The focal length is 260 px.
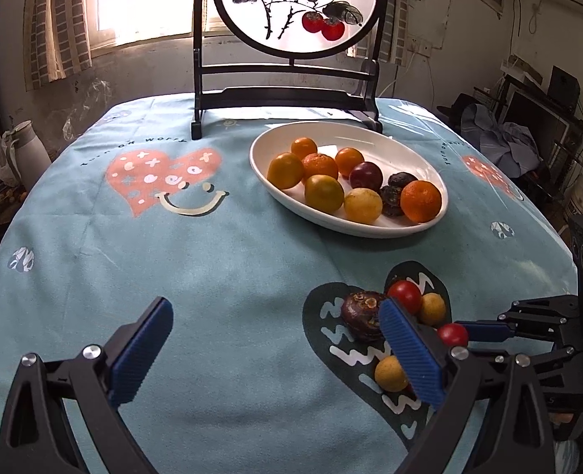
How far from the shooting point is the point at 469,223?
0.29m

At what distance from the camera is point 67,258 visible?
6.97 inches

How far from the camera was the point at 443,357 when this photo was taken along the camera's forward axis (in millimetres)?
70

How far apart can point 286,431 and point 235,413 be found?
34 mm

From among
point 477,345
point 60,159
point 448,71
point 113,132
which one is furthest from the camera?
point 448,71

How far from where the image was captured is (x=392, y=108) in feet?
1.96

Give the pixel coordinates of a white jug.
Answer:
(24, 151)

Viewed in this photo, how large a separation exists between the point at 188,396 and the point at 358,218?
0.21m

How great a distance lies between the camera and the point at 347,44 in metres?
0.37

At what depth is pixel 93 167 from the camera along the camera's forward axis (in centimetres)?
26.9

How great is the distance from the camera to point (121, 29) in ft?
1.95

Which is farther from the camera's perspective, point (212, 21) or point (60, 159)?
point (212, 21)

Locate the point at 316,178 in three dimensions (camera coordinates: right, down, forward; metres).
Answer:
(0.025, -0.057, 0.249)

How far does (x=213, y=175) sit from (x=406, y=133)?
0.41 metres

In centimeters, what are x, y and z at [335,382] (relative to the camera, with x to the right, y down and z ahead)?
(3.2, 10.1, 15.8)

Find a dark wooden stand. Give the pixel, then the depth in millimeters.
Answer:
(288, 97), 444 millimeters

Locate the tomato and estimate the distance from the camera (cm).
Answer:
[452, 335], 16.1 cm

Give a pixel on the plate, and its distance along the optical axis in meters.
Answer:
[359,135], 0.395 meters

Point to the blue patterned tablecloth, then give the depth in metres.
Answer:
(190,274), 0.201 metres

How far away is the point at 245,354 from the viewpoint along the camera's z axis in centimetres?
16.4

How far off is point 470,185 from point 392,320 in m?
0.38

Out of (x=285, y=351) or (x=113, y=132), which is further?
(x=113, y=132)
